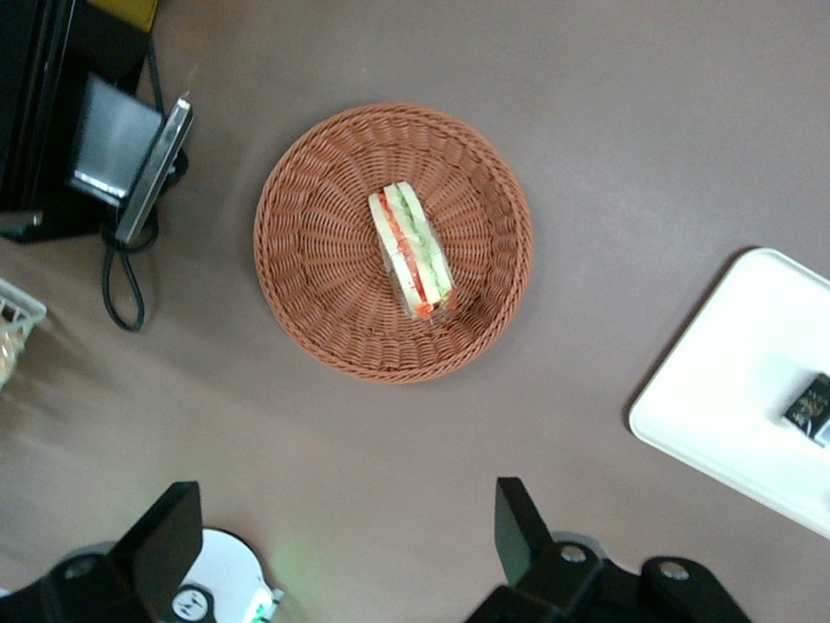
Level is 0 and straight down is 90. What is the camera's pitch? 75 degrees
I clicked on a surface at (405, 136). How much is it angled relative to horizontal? 54 degrees
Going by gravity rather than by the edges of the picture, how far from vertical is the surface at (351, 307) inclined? 84 degrees
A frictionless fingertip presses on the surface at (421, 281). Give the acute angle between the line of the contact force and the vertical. 30 degrees
